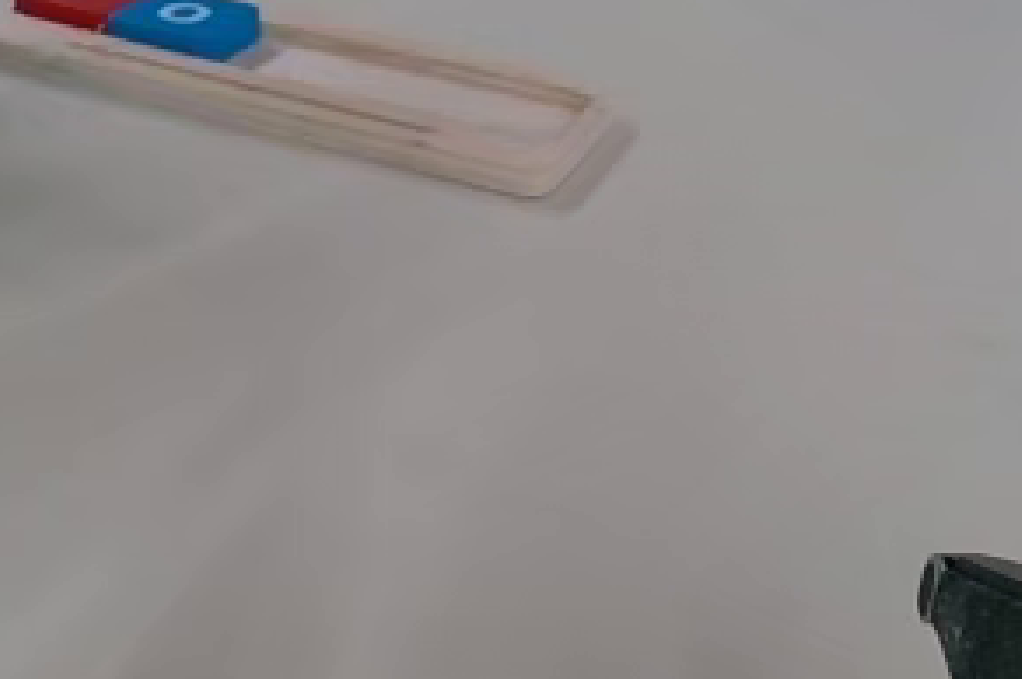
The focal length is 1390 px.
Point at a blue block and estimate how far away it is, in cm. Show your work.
Pixel: (194, 22)
Edges: (128, 7), (261, 40)
Size in the image = √((261 − 128)² + (40 − 7)²) = 137 px
Actual size ≈ 3.7 cm
Distance from the camera = focal length × actual size ÷ size in the image = 1390 × 3.7 ÷ 137 = 37.5 cm
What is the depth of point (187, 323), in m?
0.267
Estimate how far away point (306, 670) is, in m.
0.194
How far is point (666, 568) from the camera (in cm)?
21.1
